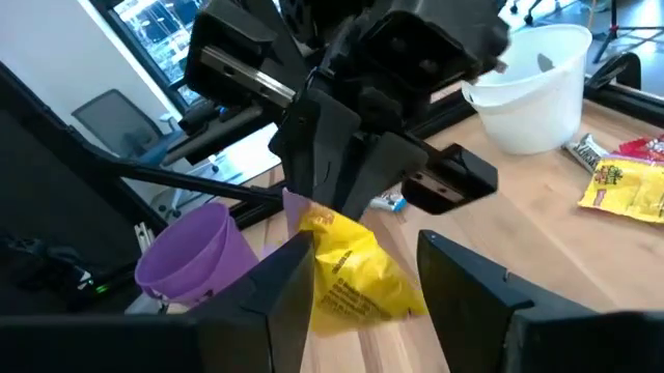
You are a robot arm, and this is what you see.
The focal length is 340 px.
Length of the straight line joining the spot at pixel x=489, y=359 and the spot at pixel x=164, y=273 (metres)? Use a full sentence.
The 3D distance between the spot at pixel x=489, y=359 and the spot at pixel x=164, y=273 comes to 0.50 m.
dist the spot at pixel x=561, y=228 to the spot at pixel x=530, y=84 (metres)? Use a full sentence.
The spot at pixel x=561, y=228 and the spot at pixel x=530, y=84 sit about 0.16 m from each other.
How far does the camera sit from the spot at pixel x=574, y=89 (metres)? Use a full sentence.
The camera's distance to the spot at pixel x=574, y=89 comes out to 0.39 m.
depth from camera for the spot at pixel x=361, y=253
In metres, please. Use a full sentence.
The depth of the spot at pixel x=361, y=253 is 0.11 m.
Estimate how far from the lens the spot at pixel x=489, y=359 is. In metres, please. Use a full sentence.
Measured from the camera, the spot at pixel x=489, y=359 is 0.07 m away.
